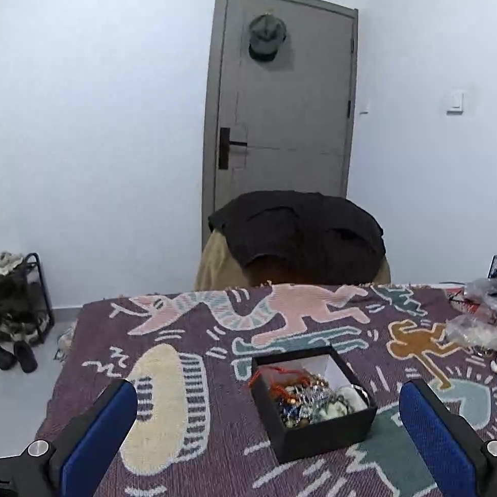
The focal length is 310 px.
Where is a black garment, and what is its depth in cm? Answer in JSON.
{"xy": [327, 239], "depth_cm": 82.0}
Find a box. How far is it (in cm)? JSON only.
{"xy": [313, 439], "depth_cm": 28.0}
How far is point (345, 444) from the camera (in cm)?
30.3
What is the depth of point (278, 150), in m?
1.67
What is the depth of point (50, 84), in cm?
112.5
